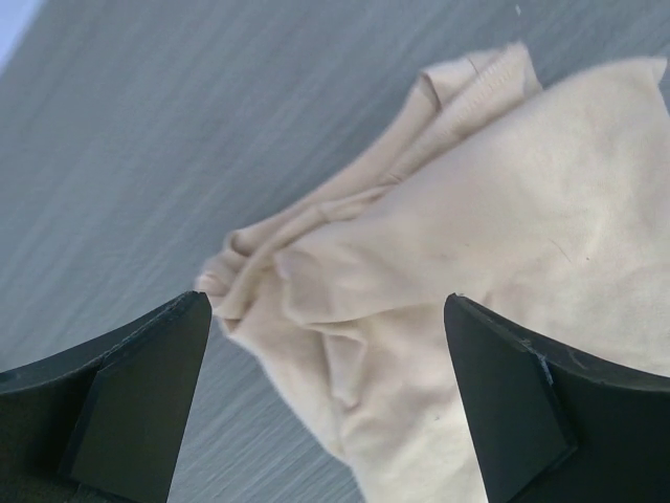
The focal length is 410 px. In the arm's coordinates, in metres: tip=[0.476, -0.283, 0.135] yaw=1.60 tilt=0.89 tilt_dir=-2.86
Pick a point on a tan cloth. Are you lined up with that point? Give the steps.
Tan cloth: at (510, 194)
Spot straight below the gripper: (368, 284)
Gap right in the picture ≈ 0.069 m
Gap up in the picture ≈ 0.046 m
Picture right, in the arm's axes = (cos(yaw), sin(yaw)) = (cos(1.60), sin(1.60)) = (-0.029, 1.000)
Picture up, in the arm's axes = (-sin(yaw), cos(yaw)) = (-1.000, -0.029)
Move = gap right × picture right + gap up × picture up = 0.069 × (-0.029, 1.000) + 0.046 × (-1.000, -0.029) = (-0.048, 0.068) m
Goal = tip + move = (0.476, -0.283) + (-0.048, 0.068) = (0.428, -0.215) m
Length of the move = √((-0.048)² + 0.068²) = 0.083 m
Lined up (within 0.02 m)? 0.083 ≥ 0.02, so no
